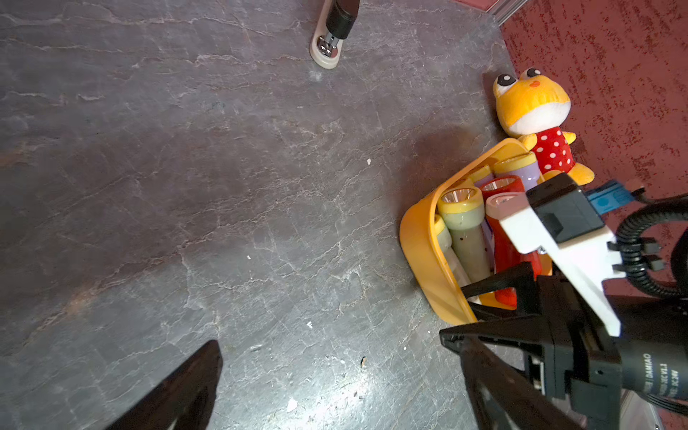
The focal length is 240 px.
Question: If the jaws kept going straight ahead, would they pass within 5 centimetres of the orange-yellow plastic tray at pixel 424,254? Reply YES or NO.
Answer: NO

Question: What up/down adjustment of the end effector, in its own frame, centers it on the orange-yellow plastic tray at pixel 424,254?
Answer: You'd move 6.1 centimetres down.

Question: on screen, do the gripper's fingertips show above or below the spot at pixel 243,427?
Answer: In the picture, the gripper's fingertips are above the spot at pixel 243,427.

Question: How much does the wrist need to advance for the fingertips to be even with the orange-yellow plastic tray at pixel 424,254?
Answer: 14.3 centimetres from the fingertips.

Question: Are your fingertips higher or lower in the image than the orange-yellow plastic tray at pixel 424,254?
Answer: In the image, the fingertips appear lower than the orange-yellow plastic tray at pixel 424,254.

